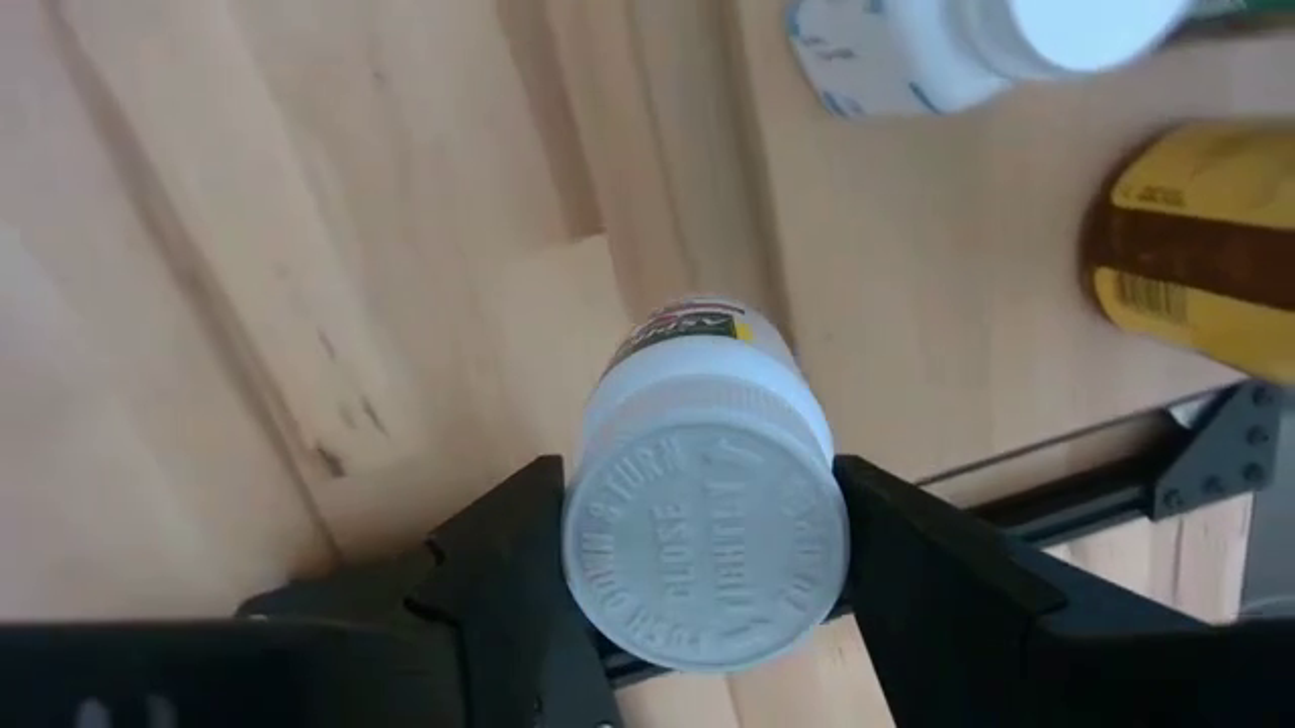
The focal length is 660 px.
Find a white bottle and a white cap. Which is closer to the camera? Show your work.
White bottle: pixel (901, 57), depth ~ 13.8 cm
White cap: pixel (1041, 39), depth ~ 11.2 cm
Depths: 11.2 < 13.8
Closer: white cap
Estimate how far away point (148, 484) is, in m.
0.244
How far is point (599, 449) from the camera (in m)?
0.093
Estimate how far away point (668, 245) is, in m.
0.246
